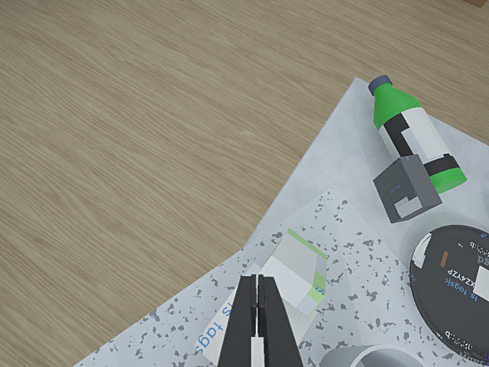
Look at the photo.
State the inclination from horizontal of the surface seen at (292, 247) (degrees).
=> 55 deg.
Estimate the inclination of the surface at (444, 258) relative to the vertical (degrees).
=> 90 deg.
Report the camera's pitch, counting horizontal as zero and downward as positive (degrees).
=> 66 deg.
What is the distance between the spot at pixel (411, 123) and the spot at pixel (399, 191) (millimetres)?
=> 93 millimetres.
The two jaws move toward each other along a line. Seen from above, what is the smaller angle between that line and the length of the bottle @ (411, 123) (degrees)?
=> 73 deg.
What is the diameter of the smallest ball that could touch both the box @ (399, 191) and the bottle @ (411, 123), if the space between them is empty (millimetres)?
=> 4 millimetres.
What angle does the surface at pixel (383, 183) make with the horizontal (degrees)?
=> 90 deg.
